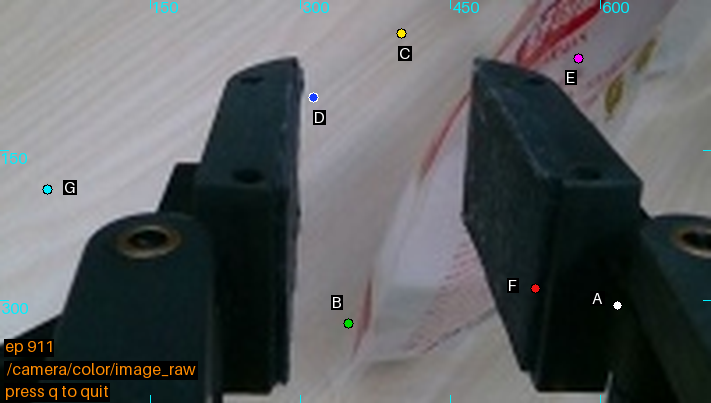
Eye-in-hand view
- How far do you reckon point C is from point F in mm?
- Roughly 305 millimetres.
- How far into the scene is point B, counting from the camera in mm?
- About 295 millimetres.
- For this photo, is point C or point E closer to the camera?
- That would be point E.
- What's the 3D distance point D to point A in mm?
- My estimate is 274 millimetres.
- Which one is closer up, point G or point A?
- Point A is the nearer one.
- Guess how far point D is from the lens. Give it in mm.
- I'd estimate 349 millimetres.
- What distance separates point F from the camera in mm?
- The depth is 87 millimetres.
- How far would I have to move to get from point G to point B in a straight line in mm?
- Approximately 132 millimetres.
